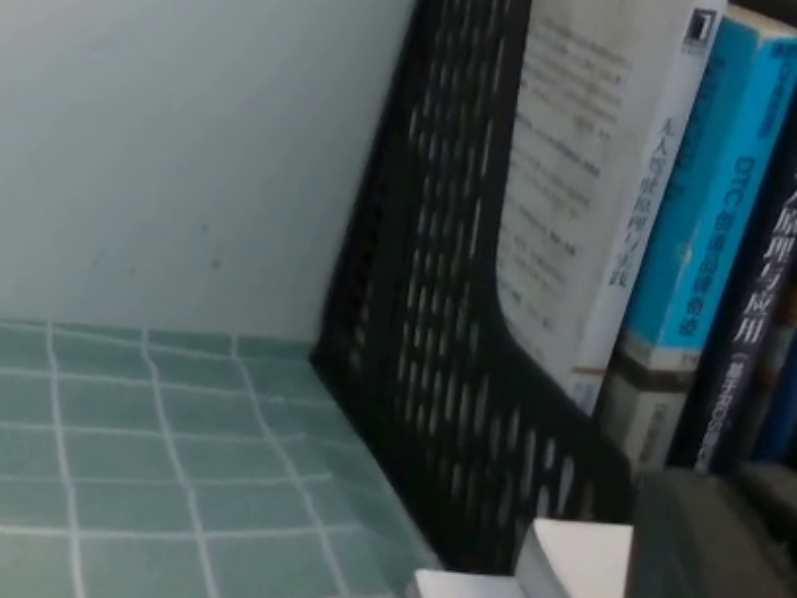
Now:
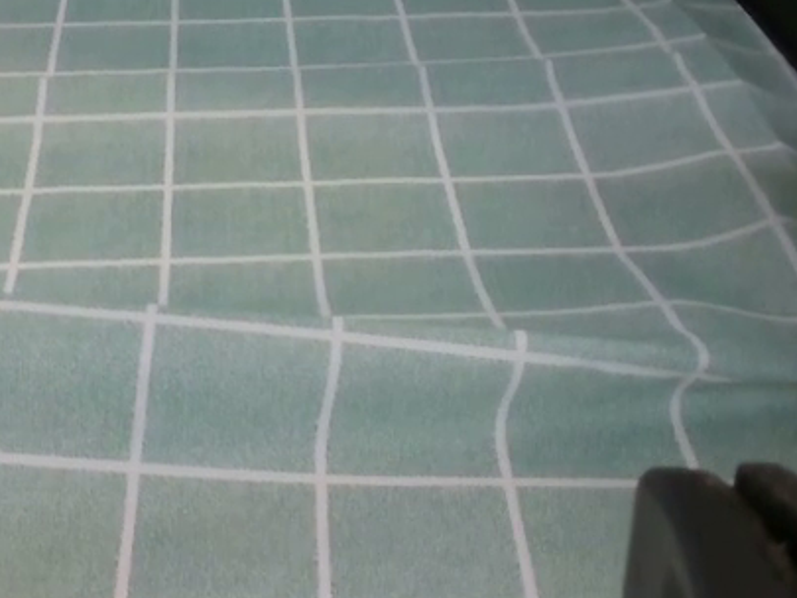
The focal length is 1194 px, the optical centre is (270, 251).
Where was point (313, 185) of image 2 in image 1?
out of view
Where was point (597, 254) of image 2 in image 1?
out of view
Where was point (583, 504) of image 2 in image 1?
out of view
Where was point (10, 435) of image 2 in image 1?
out of view
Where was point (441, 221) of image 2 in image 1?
out of view
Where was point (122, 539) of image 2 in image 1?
out of view
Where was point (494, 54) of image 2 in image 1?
[143, 476]
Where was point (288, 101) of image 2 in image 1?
out of view
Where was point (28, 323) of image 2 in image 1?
out of view
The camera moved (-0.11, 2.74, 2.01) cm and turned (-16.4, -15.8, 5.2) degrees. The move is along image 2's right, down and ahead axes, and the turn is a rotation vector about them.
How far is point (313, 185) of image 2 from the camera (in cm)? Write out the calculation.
In image 1: out of view, so can't triangulate
Depth by eye ≈ 42.1 cm
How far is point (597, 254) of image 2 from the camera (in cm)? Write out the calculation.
In image 1: out of view, so can't triangulate
Depth by eye ≈ 38.8 cm
